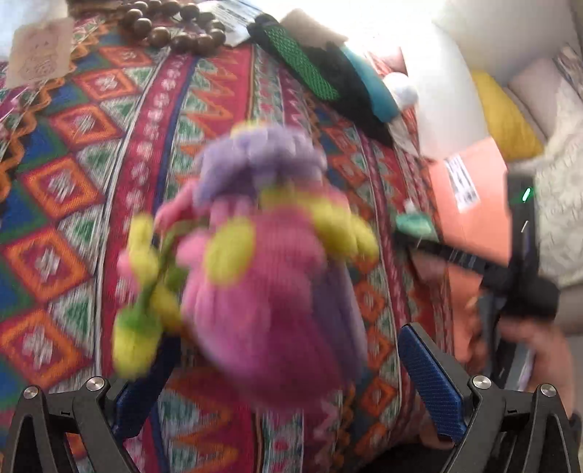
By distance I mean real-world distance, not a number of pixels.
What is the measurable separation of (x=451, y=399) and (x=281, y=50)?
0.280 m

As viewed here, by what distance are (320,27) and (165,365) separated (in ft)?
1.119

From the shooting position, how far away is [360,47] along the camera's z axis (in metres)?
0.466

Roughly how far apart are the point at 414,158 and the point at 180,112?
33.9cm

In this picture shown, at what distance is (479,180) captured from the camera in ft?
1.035

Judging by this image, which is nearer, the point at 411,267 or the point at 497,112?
the point at 411,267

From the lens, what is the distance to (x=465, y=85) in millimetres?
504

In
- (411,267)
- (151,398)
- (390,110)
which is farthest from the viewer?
(390,110)

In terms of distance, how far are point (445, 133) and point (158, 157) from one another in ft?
1.678

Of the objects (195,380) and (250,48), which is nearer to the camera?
(195,380)

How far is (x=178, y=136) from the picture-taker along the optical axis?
0.141 metres

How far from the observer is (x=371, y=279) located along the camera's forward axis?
0.677 ft

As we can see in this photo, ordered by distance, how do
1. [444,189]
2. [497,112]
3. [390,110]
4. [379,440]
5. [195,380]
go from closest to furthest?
[195,380]
[379,440]
[390,110]
[444,189]
[497,112]

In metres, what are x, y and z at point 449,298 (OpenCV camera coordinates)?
(0.201, 0.069, 0.299)

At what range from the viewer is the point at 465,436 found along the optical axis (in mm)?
40

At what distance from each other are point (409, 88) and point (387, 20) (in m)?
0.336

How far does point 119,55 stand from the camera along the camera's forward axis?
0.130m

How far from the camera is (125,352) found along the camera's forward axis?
2.38 inches

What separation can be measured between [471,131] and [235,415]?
666 millimetres

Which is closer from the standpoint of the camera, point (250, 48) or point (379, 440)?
point (379, 440)

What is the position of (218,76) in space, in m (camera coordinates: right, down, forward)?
(-0.057, -0.131, 0.179)

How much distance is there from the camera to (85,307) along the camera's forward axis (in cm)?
8.7

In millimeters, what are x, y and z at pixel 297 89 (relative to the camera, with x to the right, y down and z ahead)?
(6, -151, 235)
